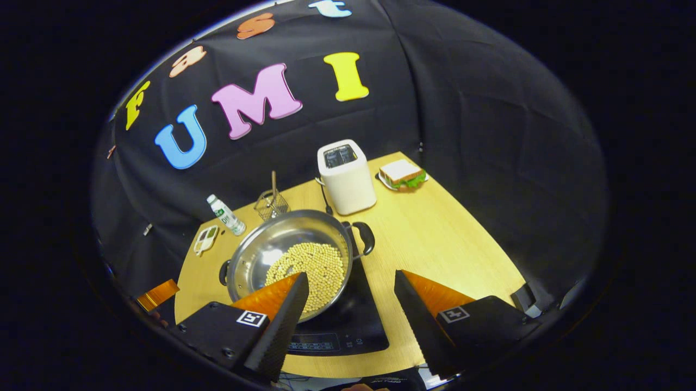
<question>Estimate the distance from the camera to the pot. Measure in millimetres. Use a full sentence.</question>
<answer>The pot lies at roughly 384 millimeters from the camera.</answer>
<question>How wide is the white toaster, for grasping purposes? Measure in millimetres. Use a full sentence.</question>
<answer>The true width of the white toaster is 120 millimeters.</answer>
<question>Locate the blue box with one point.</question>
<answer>I can't find the blue box in this picture.</answer>
